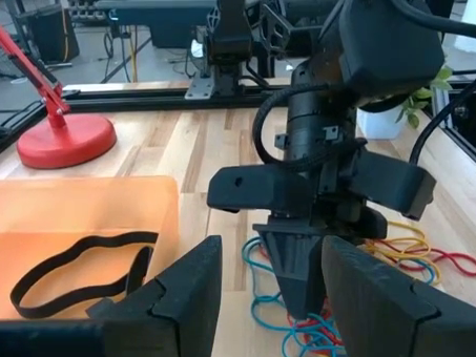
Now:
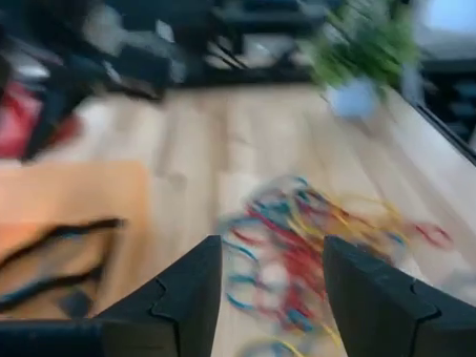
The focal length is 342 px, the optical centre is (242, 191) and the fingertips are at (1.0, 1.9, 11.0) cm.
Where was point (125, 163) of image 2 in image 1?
[157, 178]
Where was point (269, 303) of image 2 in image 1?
[294, 325]
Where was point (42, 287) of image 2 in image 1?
[77, 297]
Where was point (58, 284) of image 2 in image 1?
[91, 294]
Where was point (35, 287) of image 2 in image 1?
[69, 296]
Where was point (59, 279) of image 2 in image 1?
[91, 290]
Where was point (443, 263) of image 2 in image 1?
[473, 291]
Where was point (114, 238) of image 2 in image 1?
[143, 252]
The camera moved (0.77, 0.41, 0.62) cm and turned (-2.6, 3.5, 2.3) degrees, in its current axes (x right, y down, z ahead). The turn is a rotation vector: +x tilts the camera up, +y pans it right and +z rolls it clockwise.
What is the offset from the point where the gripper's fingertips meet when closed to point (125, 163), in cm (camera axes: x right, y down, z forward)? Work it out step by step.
In image 1: (157, 178)
Lens distortion: small
Corrected for the turn = (157, 178) rotated by (2.6, -3.5, -2.3) degrees = (133, 166)
Parallax in x = 133 − 125 = 8 px, too small to triangulate
Depth ≈ 33.5 cm
Right of the camera = (x − centre x) × depth ÷ focal length = (125 − 242) × 33.5 ÷ 342 = -11.5 cm
Down from the camera = (y − centre y) × depth ÷ focal length = (163 − 191) × 33.5 ÷ 342 = -2.7 cm
Offset = (right, down, depth) − fingertips = (-11.5, -2.7, 33.5) − (1.0, 1.9, 11.0) = (-12.5, -4.6, 22.5) cm
Would closing now pinch that exact spot? no
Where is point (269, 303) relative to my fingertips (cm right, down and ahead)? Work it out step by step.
In image 1: (294, 325)
Lens distortion: small
Corrected for the turn = (294, 325) rotated by (2.6, -3.5, -2.3) degrees = (277, 305)
Parallax in x = 277 − 269 = 8 px, too small to triangulate
Depth ≈ 27.7 cm
Right of the camera = (x − centre x) × depth ÷ focal length = (269 − 242) × 27.7 ÷ 342 = 2.2 cm
Down from the camera = (y − centre y) × depth ÷ focal length = (303 − 191) × 27.7 ÷ 342 = 9.1 cm
Offset = (right, down, depth) − fingertips = (2.2, 9.1, 27.7) − (1.0, 1.9, 11.0) = (1.2, 7.2, 16.7) cm
Would closing now pinch that exact spot? no
